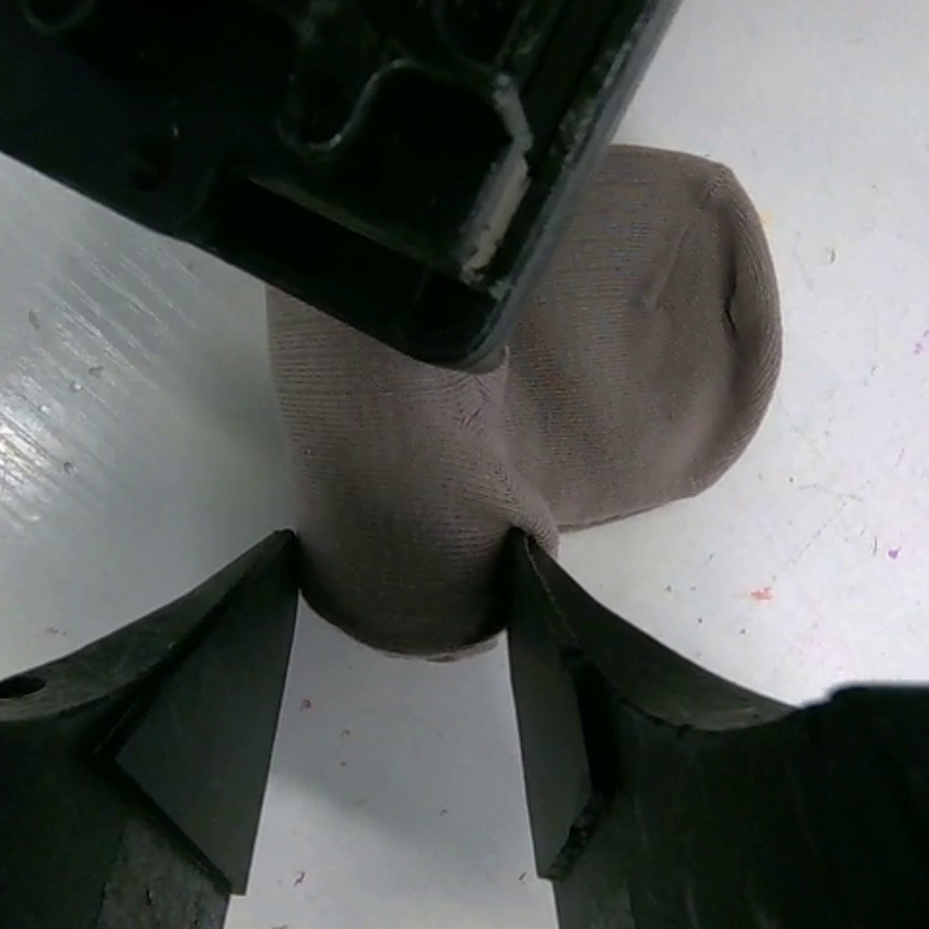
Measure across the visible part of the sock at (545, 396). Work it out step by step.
True size ≈ 11.3 cm
Edge pixels: (297, 502), (776, 299)
Apparent size = √((776 - 297)² + (502 - 299)²) = 520 px
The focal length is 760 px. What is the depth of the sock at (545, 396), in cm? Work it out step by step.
Depth = focal length × true size / apparent size = 760 × 11.3 / 520 = 16.5 cm
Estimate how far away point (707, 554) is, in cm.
18.9
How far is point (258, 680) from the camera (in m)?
0.117
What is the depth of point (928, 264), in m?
0.192
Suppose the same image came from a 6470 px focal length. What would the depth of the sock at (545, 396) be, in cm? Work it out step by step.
Depth = focal length × true size / apparent size = 6470 × 11.3 / 520 = 140.6 cm
